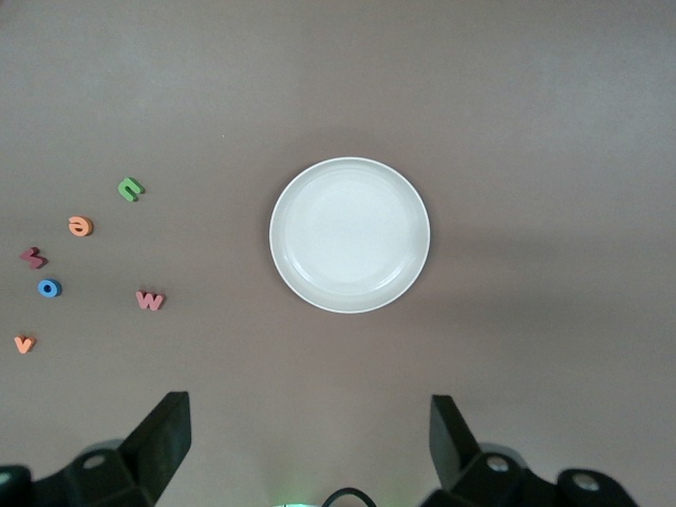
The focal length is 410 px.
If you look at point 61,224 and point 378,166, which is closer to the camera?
point 378,166

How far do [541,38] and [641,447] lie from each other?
602 mm

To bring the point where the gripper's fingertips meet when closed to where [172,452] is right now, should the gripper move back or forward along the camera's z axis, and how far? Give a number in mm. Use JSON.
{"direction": "back", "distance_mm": 30}

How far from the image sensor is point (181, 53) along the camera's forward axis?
1.552 ft

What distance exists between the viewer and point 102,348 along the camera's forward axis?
1.900 ft

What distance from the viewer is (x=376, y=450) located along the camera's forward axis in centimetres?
62.1

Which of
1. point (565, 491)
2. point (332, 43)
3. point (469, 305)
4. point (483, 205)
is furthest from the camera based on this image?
point (469, 305)

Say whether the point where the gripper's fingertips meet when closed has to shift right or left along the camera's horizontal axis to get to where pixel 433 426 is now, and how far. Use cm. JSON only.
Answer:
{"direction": "right", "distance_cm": 4.4}

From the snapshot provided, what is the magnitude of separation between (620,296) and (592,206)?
13.5 cm

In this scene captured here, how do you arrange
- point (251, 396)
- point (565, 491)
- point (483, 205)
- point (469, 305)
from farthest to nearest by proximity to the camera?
point (251, 396), point (469, 305), point (483, 205), point (565, 491)

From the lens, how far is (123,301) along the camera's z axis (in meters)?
0.56

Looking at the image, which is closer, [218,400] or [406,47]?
[406,47]

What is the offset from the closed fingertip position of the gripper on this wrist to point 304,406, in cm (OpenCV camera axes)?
(-4.2, 16.3, 43.7)

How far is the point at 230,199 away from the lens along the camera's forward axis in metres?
0.52

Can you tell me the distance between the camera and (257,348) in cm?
57.6

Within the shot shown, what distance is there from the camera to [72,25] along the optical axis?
466 mm

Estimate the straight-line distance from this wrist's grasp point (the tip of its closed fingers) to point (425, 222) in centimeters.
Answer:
37.1

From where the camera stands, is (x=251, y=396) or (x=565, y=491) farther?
(x=251, y=396)

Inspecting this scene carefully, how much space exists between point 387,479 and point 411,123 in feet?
1.74

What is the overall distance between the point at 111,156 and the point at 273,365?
0.35 meters

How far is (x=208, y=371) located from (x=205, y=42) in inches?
16.98

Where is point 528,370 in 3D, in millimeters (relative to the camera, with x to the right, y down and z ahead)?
(268, 164, 579)

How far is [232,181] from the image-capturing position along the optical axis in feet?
1.68

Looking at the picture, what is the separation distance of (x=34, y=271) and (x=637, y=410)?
0.88 m

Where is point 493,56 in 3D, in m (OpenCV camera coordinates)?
(0.178, -0.231, 0.471)

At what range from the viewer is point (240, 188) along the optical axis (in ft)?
1.69

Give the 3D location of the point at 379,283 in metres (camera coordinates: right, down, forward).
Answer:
(0.051, 0.037, 0.540)
